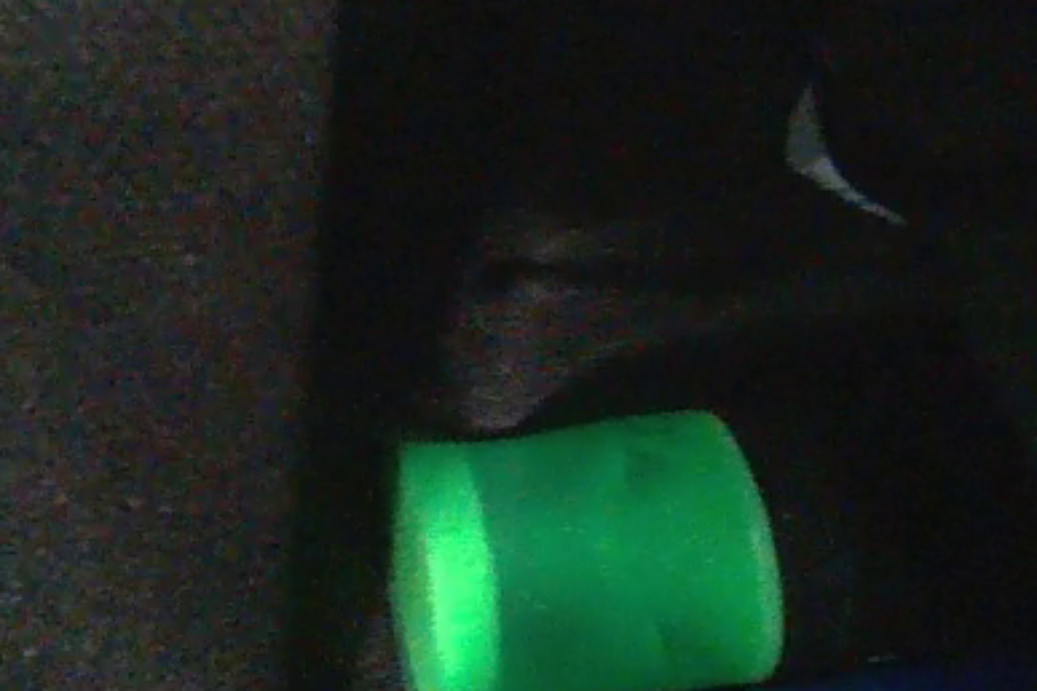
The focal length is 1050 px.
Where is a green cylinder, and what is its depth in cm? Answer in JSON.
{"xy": [574, 563], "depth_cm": 10.1}
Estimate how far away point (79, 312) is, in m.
0.082
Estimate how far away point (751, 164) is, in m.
0.113
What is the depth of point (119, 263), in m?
0.082
